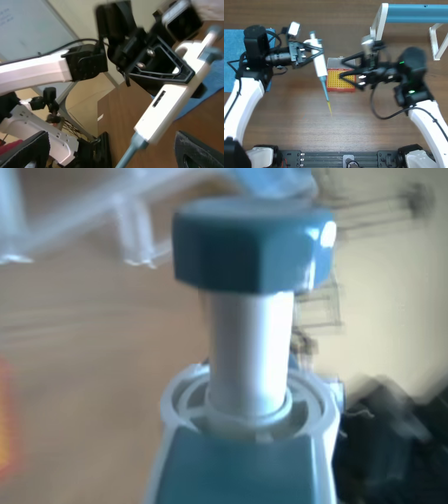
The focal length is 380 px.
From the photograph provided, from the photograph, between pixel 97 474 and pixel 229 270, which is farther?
pixel 97 474

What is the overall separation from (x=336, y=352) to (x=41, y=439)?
308.2cm

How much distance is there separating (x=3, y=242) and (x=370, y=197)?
10.452 feet

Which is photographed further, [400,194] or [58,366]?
[400,194]

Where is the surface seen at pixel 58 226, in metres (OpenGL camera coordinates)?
(-0.206, 0.136, -0.481)

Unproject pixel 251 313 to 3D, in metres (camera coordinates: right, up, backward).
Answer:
(0.005, 0.004, -0.068)

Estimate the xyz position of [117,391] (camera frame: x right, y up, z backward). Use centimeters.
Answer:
(-16.3, -8.6, -58.6)

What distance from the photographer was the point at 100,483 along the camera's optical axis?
1.674 feet

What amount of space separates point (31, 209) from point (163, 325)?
1.253ft

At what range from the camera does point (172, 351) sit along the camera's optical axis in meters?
0.835

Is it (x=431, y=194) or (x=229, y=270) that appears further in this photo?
(x=431, y=194)

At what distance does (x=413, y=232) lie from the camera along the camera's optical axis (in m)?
3.121

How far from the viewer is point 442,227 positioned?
311.5 centimetres

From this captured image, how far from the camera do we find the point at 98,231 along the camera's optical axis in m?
0.599

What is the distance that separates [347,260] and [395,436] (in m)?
3.136

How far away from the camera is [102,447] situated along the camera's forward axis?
0.525 meters

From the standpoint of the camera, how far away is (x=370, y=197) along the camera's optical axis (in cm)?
307.8

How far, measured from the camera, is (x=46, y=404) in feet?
1.420

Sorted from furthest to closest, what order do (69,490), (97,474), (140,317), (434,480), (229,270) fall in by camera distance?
(140,317), (97,474), (69,490), (434,480), (229,270)

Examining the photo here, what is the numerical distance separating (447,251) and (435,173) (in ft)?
2.040

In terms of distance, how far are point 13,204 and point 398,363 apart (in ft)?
11.094

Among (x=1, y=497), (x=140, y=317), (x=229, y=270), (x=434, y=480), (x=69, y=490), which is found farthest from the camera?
(x=140, y=317)

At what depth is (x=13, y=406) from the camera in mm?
384
